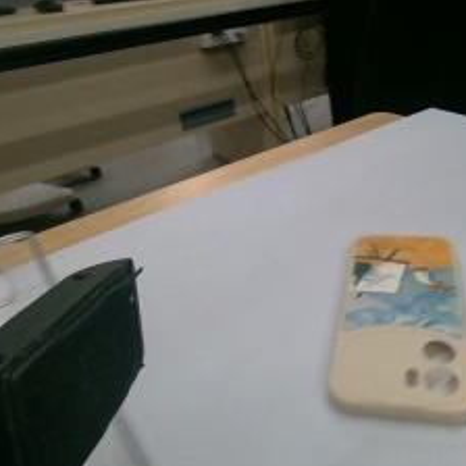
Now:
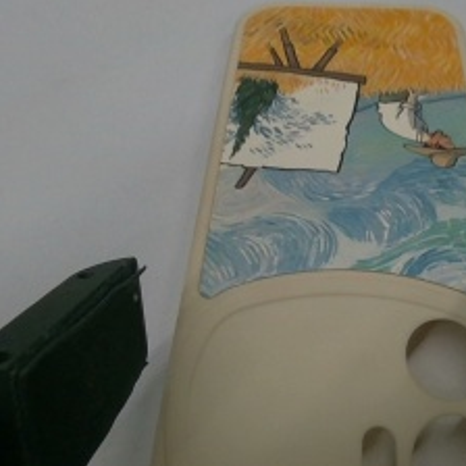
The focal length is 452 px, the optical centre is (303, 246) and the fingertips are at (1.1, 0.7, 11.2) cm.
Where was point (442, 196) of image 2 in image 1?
[439, 303]
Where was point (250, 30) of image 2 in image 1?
[359, 244]
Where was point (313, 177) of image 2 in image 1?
[387, 295]
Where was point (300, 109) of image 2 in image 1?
[381, 272]
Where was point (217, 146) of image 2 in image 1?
[347, 284]
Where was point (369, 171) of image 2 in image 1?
[409, 294]
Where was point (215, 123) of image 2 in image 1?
[345, 277]
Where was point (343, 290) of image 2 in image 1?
[398, 330]
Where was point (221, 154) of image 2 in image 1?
[349, 287]
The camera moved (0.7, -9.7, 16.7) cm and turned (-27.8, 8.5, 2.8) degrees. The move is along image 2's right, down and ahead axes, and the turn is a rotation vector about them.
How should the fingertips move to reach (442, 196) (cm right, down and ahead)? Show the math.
Same point in image 1: (439, 303)
Lens distortion: small
With the camera's turn undone = (439, 303) rotated by (27.8, -8.5, -2.8) degrees = (370, 72)
Disparity in y = 72 - 196 = -124 px
Pixels from centre = 72 - 246 = -174 px
Depth = (focal length * move down - pixels from centre * move ahead) / disparity = (452 * (-9.7) - (-174) * 16.7) / (-124) = (-4384.4 - (-2905.8)) / (-124) = -1478.6 / (-124) = 11.9 cm
Right of the camera = (x - centre x) * depth / focal length = (442 - 303) * 11.9 / 452 = 3.7 cm
Down from the camera = (y - centre y) * depth / focal length = (196 - 246) * 11.9 / 452 = -1.3 cm
Offset = (right, down, depth) - fingertips = (3.7, -1.3, 11.9) - (1.1, 0.7, 11.2) = (2.6, -2.0, 0.7) cm
Between the fingers? maybe
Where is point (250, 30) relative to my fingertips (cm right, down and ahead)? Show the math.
Same point in image 1: (359, 244)
Lens distortion: small
With the camera's turn undone = (359, 244) rotated by (27.8, -8.5, -2.8) degrees = (287, 4)
Disparity in x = 287 - 250 = 37 px
Pixels from centre = 287 - 303 = -16 px
Depth = (focal length * move right - pixels from centre * move ahead) / disparity = (452 * 0.7 - (-16) * 16.7) / 37 = (316.4 - (-267.2)) / 37 = 583.6 / 37 = 15.8 cm
Right of the camera = (x - centre x) * depth / focal length = (250 - 303) * 15.8 / 452 = -1.9 cm
Down from the camera = (y - centre y) * depth / focal length = (30 - 246) * 15.8 / 452 = -7.6 cm
Offset = (right, down, depth) - fingertips = (-1.9, -7.6, 15.8) - (1.1, 0.7, 11.2) = (-3.0, -8.3, 4.6) cm
Between the fingers? no
